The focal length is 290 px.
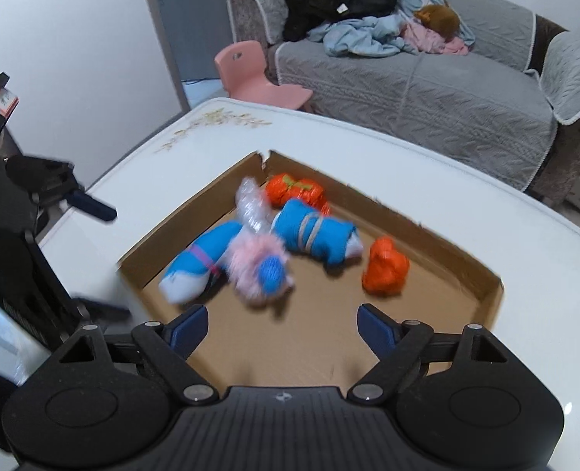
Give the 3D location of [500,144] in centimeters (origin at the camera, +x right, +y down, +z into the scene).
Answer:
(65.5, -29.3, 68.8)

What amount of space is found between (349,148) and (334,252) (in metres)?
0.217

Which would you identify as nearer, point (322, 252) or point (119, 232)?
point (322, 252)

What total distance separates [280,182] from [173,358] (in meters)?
0.244

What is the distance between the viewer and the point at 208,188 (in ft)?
0.940

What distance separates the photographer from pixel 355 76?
2.921 ft

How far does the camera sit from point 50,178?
0.517 feet

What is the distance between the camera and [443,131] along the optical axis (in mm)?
819

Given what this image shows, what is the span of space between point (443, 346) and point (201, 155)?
426 mm

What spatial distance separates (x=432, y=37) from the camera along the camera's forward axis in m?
0.803

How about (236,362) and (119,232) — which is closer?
(236,362)

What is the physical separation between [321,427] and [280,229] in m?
0.212

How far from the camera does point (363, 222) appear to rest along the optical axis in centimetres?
27.9

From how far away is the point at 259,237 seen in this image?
0.766 ft

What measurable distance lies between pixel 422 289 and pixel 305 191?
0.483ft

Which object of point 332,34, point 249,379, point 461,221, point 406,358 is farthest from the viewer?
point 332,34

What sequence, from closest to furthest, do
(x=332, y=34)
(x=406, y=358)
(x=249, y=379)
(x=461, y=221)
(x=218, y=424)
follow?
1. (x=218, y=424)
2. (x=406, y=358)
3. (x=249, y=379)
4. (x=461, y=221)
5. (x=332, y=34)

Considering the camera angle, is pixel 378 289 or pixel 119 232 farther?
pixel 119 232

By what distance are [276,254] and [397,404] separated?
180 millimetres

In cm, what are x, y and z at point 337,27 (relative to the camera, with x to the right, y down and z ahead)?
(18.1, -79.5, 87.2)

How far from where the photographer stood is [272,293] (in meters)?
0.210

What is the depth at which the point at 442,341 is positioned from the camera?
3.14 inches

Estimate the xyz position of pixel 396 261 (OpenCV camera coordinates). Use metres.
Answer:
(0.083, 0.020, 0.212)
